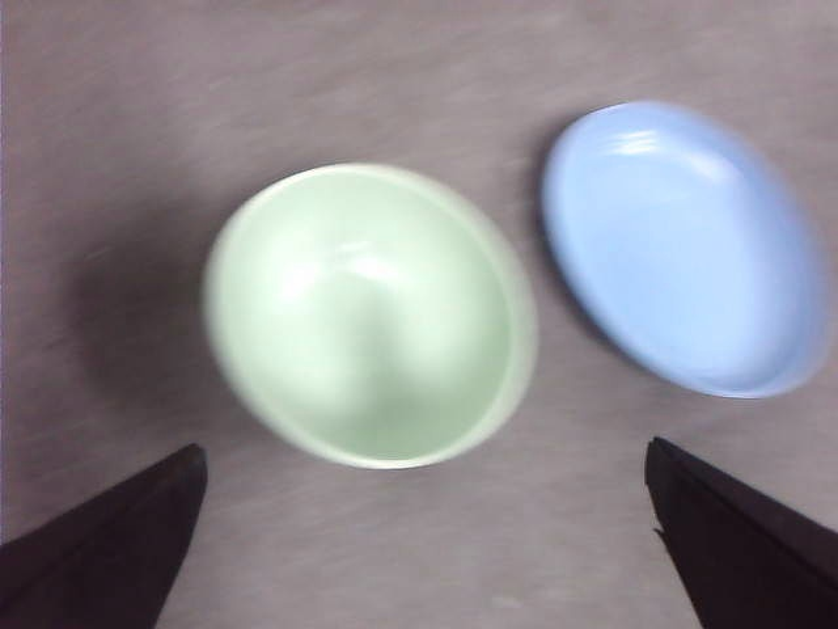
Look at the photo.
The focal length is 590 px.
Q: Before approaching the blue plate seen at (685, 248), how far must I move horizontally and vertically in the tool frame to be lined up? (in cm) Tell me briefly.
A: Go 16.9 cm to the right and 2.6 cm down.
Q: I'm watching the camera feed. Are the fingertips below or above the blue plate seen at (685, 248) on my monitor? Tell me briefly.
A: The fingertips appear below the blue plate seen at (685, 248) in the image.
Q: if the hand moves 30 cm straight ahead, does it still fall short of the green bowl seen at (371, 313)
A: no
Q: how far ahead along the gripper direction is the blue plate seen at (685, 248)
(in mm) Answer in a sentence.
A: Depth-wise, along the approach, the blue plate seen at (685, 248) lies in front of the fingers by 283 mm.
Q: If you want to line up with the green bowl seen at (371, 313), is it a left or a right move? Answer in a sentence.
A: For alignment with the green bowl seen at (371, 313), the direction of travel is left.
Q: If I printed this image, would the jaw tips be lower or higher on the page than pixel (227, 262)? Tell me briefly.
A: In the image, the jaw tips appear lower than pixel (227, 262).
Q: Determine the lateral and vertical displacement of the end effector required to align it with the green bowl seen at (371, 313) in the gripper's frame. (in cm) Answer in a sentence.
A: The gripper should go 3.2 cm to the left and 3.9 cm down.
